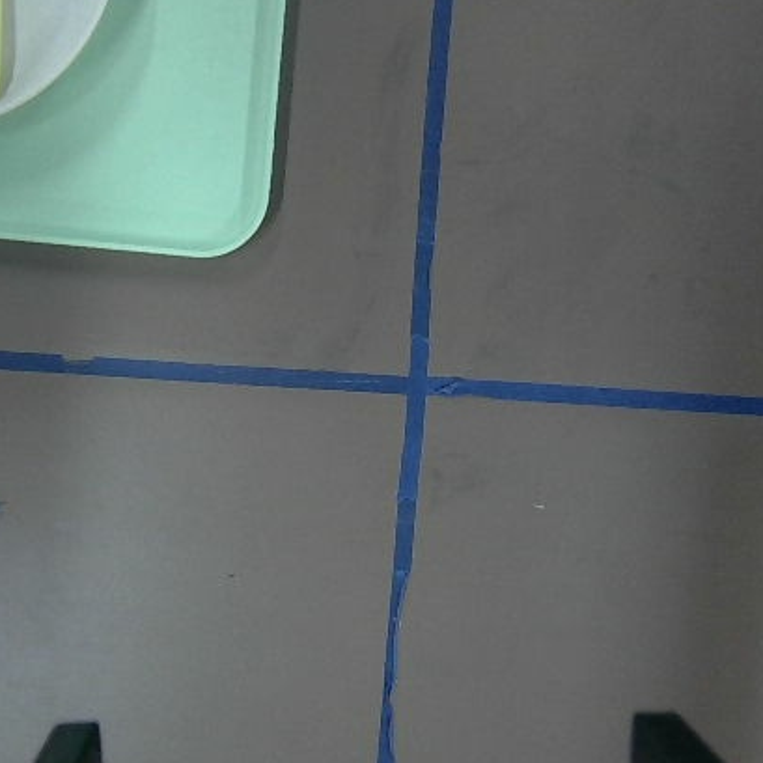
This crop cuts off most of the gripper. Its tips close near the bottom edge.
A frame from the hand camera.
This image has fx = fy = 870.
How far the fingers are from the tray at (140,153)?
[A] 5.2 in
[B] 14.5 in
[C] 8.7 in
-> B
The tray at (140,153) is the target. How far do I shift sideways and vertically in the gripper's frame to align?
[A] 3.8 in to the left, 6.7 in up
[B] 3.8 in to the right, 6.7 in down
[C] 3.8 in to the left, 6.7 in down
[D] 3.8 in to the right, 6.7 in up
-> A
